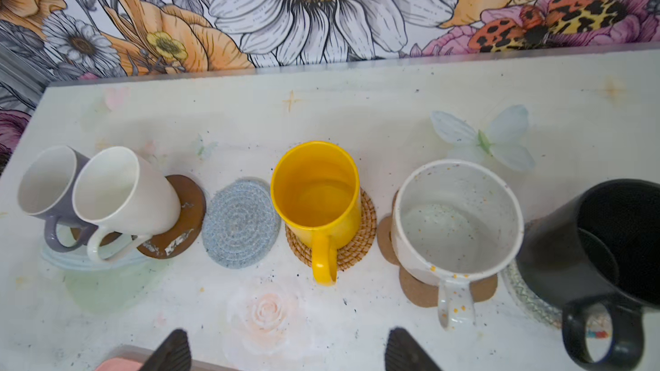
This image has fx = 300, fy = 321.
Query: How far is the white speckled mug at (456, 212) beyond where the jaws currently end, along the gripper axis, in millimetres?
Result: about 199 mm
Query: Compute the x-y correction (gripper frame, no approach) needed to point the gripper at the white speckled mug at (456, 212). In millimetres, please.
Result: right by 179 mm, then down by 88 mm
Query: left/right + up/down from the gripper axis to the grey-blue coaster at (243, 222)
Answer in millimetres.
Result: left by 51 mm, then down by 136 mm
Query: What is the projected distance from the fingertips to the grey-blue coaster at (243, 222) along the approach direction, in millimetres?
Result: about 254 mm
